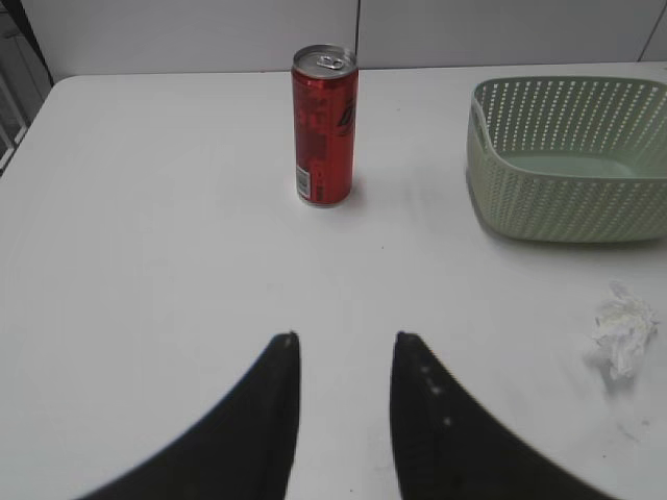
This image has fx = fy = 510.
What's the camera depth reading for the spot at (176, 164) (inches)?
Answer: The spot at (176, 164) sits about 21.4 inches away.
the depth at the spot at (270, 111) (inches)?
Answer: Close to 23.9 inches.
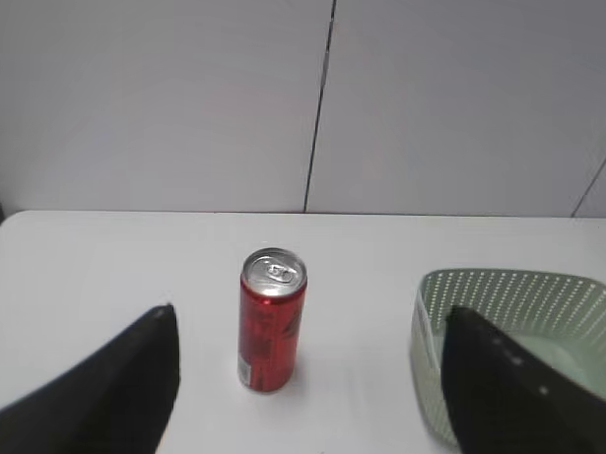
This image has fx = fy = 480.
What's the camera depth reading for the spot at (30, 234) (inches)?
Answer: The spot at (30, 234) sits about 22.7 inches away.
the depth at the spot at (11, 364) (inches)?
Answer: Close to 18.2 inches.
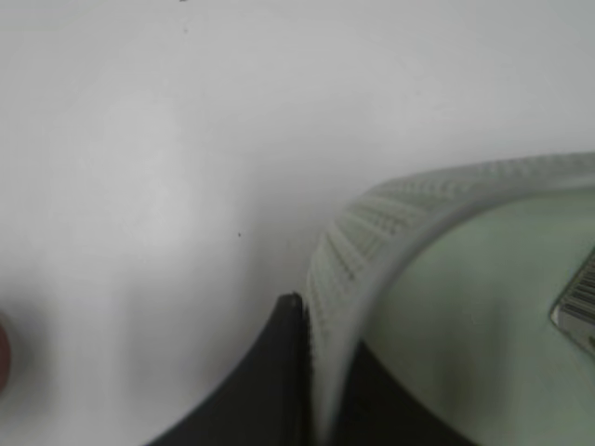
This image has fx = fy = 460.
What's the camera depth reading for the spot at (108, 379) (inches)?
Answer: The spot at (108, 379) sits about 7.7 inches away.
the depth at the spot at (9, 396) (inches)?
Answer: Close to 7.5 inches.
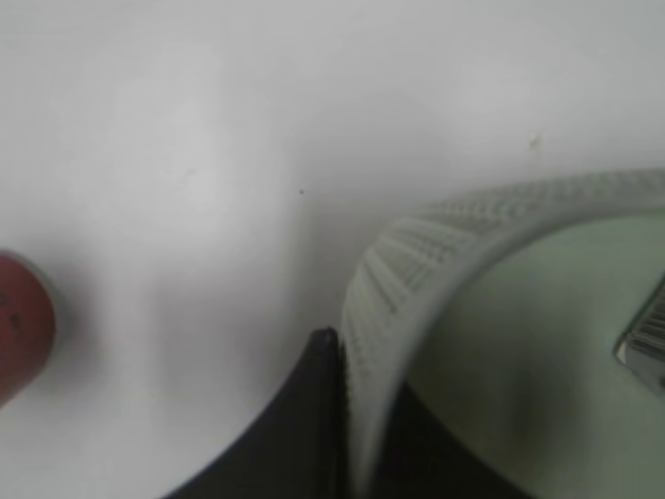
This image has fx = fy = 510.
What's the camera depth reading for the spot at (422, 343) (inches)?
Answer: The spot at (422, 343) sits about 7.1 inches away.
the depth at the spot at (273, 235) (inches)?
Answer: Close to 7.9 inches.
